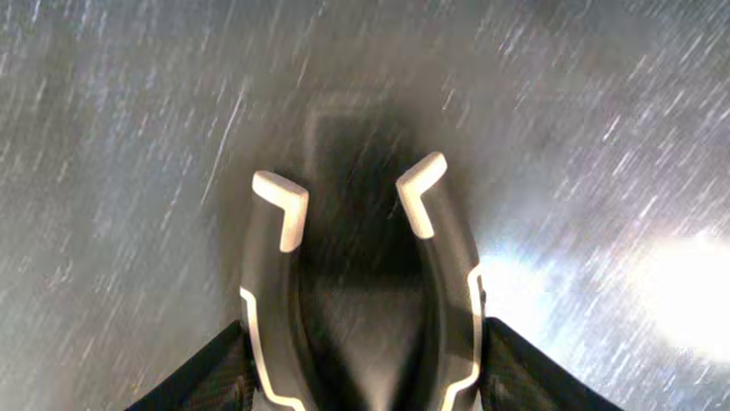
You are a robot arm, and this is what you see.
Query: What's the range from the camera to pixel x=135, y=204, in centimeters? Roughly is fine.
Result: 9 centimeters
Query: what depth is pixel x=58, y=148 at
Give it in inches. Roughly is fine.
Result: 4 inches
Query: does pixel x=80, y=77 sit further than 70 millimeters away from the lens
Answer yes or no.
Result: yes
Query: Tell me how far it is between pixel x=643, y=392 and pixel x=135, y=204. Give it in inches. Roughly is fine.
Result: 6 inches
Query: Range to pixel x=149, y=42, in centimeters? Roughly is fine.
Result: 9 centimeters
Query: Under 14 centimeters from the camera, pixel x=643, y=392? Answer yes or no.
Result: yes
